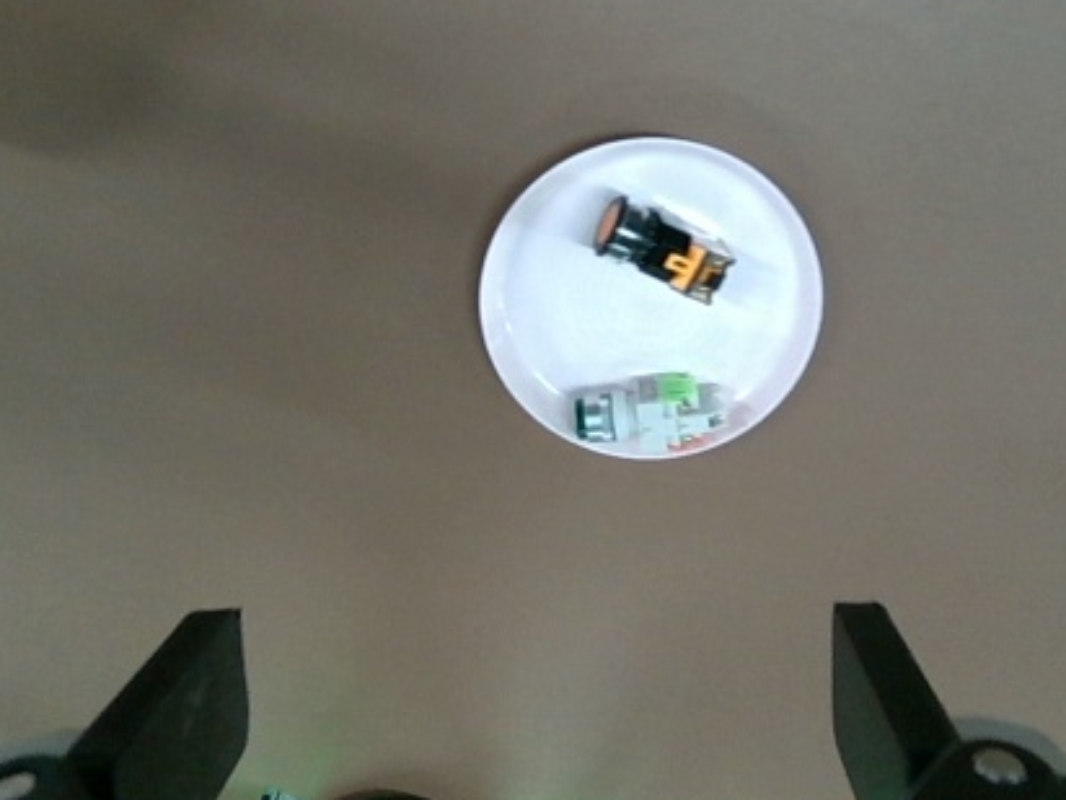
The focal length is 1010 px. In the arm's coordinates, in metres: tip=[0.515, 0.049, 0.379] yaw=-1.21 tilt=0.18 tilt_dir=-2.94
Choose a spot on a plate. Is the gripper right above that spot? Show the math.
Plate: pixel (578, 319)
Where the gripper would land: (596, 161)
Gap right in the image ≈ -0.011 m
Gap up in the image ≈ -0.091 m
Image right, in the arm's axes = (cos(yaw), sin(yaw)) = (cos(-1.21), sin(-1.21)) = (0.353, -0.936)
Image up, in the arm's axes = (-sin(yaw), cos(yaw)) = (0.936, 0.353)
Move = gap right * image right + gap up * image up = -0.011 * (0.353, -0.936) + (-0.091) * (0.936, 0.353) = (-0.089, -0.022) m
Goal = tip + move = (0.515, 0.049) + (-0.089, -0.022) = (0.426, 0.027) m
Length of the move = sqrt((-0.089)^2 + (-0.022)^2) = 0.092 m
Lined up (within 0.02 m)? 0.092 >= 0.02, so no
